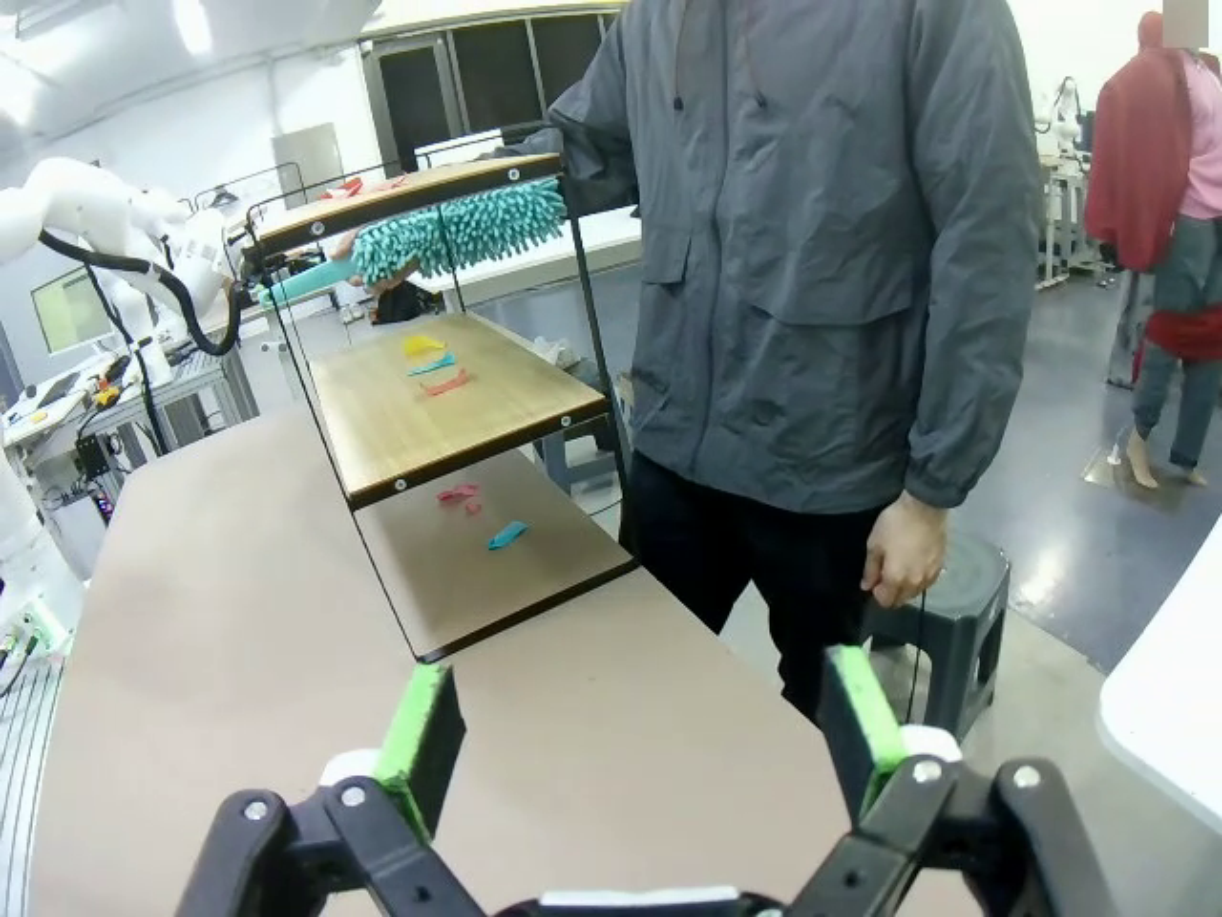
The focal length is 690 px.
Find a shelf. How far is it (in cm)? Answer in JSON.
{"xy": [497, 413], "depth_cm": 51.6}
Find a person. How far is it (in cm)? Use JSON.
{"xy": [820, 287], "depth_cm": 54.8}
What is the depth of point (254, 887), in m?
0.07
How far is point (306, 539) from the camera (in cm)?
72.0
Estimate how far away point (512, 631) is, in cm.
54.3
